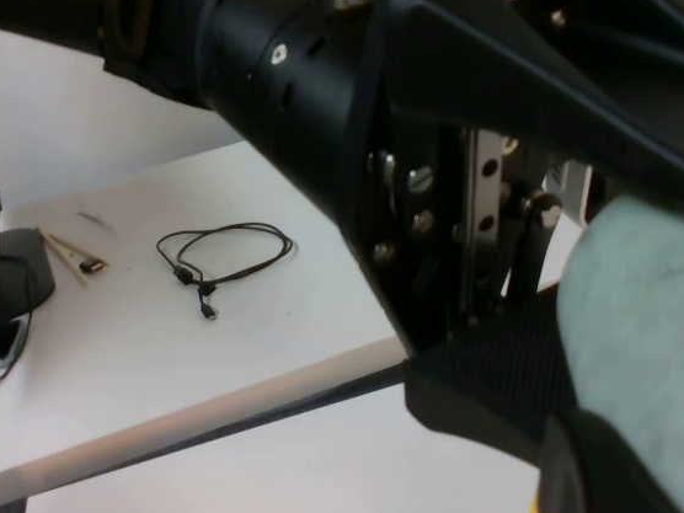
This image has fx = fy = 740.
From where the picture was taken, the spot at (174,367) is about 66.9 centimetres away.
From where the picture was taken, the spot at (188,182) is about 102.7 centimetres away.
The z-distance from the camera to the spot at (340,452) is 53.2 centimetres.
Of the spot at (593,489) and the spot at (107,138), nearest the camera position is the spot at (593,489).
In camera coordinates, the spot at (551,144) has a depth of 11.8 centimetres.
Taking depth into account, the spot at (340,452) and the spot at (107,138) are 75.2 centimetres apart.
